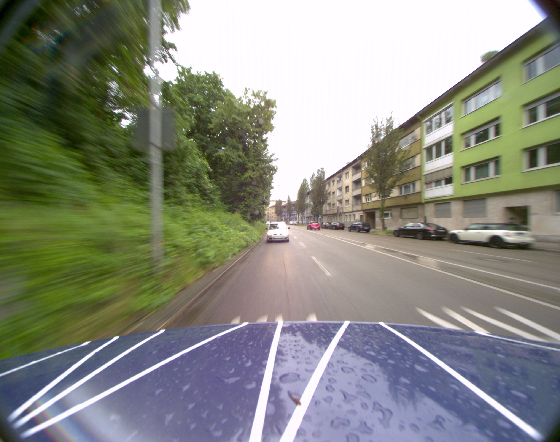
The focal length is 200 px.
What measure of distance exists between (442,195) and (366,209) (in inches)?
582

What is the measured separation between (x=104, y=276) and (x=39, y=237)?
34.5 inches

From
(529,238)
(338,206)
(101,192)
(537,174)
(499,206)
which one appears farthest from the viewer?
(338,206)

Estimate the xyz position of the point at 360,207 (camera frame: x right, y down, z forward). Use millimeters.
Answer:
(14538, -2948, 35953)

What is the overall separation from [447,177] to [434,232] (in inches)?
271

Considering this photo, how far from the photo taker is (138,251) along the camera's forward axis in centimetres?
398

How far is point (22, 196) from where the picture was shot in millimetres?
3156

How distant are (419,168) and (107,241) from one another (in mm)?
26724

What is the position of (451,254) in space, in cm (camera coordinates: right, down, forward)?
(795, 146, 920)

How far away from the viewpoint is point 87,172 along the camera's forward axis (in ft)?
21.5

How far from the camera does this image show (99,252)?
9.99 ft

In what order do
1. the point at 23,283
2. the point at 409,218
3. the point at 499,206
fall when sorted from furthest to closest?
the point at 409,218 > the point at 499,206 > the point at 23,283

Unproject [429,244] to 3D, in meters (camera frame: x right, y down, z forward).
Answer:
(10.45, 1.50, 13.86)

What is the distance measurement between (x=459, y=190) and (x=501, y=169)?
10.8 feet

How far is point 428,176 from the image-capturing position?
67.1ft

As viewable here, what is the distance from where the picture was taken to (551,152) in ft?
38.9

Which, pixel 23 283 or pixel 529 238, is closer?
pixel 23 283

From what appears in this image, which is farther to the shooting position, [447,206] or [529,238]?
[447,206]

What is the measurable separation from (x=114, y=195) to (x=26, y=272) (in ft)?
15.3

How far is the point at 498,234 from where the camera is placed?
10.7m

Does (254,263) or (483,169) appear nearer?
(254,263)

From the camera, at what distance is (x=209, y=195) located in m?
16.3

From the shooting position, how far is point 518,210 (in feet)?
46.3
